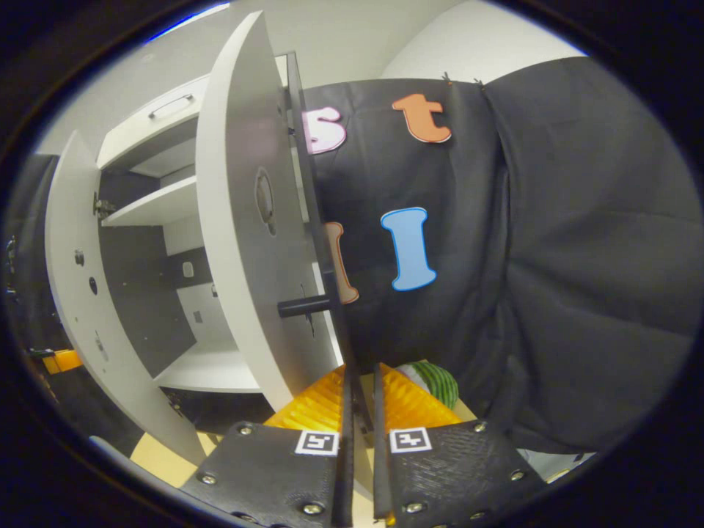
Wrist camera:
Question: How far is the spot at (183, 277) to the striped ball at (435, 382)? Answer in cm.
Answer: 64.4

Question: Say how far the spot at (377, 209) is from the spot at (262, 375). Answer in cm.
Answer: 53.3

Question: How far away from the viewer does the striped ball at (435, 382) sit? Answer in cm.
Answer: 41.3

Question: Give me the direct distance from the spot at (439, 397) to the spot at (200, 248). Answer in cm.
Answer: 66.4

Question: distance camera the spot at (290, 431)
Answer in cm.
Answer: 5.9

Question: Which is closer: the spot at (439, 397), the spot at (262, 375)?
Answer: spot at (262, 375)

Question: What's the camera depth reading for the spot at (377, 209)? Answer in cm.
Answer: 56.1

